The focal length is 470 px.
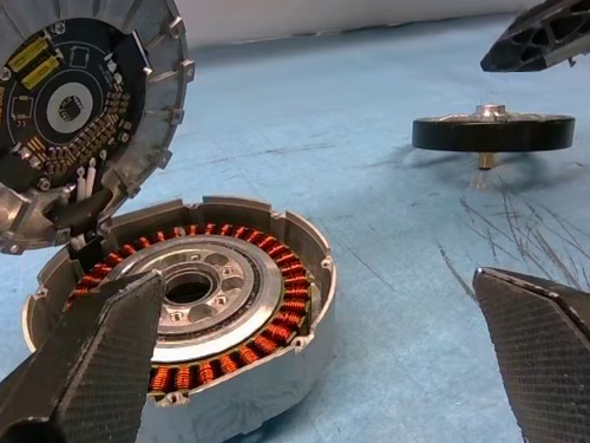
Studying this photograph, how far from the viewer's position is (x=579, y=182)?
265mm

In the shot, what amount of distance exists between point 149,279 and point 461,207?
196 mm

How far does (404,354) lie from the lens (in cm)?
16.8

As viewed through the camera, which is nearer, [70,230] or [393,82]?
[70,230]

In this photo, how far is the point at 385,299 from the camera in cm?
19.3

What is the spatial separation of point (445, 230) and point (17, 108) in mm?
187

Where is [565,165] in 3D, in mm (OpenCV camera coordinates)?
(161, -33, 282)

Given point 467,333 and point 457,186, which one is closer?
point 467,333

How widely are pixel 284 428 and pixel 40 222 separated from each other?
0.103m

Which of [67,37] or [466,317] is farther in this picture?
[466,317]

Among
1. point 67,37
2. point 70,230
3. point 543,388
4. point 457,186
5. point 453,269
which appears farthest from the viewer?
point 457,186

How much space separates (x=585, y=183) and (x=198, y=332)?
23.3 cm

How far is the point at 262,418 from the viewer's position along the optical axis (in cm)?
13.5

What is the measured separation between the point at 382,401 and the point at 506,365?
2.77 inches

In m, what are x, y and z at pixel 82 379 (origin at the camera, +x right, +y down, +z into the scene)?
(-0.030, 0.023, 0.064)

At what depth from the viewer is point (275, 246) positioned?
0.572 ft

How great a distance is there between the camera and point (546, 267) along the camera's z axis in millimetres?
206

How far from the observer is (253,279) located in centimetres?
16.0

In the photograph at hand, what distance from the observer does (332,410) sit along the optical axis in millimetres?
150

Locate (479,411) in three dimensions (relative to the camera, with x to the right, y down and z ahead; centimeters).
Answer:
(6.0, 6.2, 14.8)

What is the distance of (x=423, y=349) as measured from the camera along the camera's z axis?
170 mm

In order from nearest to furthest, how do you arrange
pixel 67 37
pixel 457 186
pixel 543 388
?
pixel 543 388 → pixel 67 37 → pixel 457 186

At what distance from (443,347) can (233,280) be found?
8.1 cm
